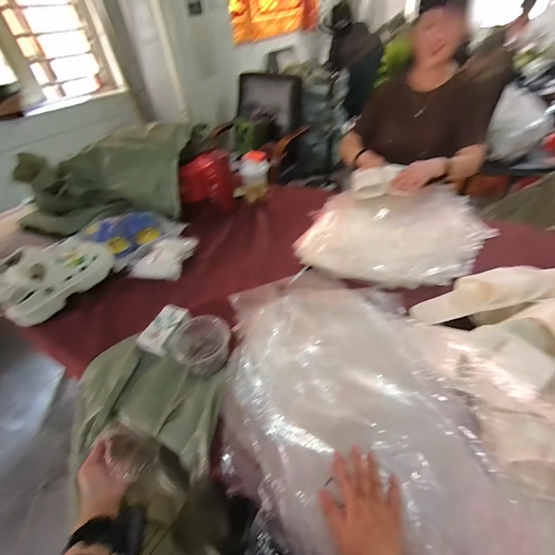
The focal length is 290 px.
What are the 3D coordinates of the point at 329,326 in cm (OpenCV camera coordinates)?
(11.4, 11.0, 64.1)

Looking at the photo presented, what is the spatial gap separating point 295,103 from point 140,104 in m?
0.990

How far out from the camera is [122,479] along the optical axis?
0.488 meters

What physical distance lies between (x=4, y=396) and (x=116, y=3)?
6.325ft

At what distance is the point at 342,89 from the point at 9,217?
2092 millimetres

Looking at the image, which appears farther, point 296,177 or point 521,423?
point 296,177

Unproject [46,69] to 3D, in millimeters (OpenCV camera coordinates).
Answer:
(-1280, -1153, 1599)

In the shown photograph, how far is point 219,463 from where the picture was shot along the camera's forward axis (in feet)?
1.599

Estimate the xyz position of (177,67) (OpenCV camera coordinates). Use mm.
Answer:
(-541, -1134, 1562)

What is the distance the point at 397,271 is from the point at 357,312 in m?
0.155

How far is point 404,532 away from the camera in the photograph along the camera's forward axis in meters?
0.396

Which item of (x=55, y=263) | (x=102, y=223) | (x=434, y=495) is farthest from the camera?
(x=102, y=223)

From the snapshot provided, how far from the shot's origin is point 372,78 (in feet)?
6.722

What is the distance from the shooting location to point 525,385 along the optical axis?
1.446 feet

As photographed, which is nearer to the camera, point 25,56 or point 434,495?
point 434,495

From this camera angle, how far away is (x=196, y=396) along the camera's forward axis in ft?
1.844

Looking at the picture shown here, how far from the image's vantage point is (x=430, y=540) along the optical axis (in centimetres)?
38.6

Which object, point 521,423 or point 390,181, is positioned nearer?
point 521,423

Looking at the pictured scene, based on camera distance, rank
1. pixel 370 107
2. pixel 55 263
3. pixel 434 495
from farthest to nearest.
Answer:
pixel 370 107 → pixel 55 263 → pixel 434 495

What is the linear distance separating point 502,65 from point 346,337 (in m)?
1.547

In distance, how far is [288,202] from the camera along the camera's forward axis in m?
1.063

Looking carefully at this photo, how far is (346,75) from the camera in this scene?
79.85 inches

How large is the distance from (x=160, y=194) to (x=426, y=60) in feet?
3.314
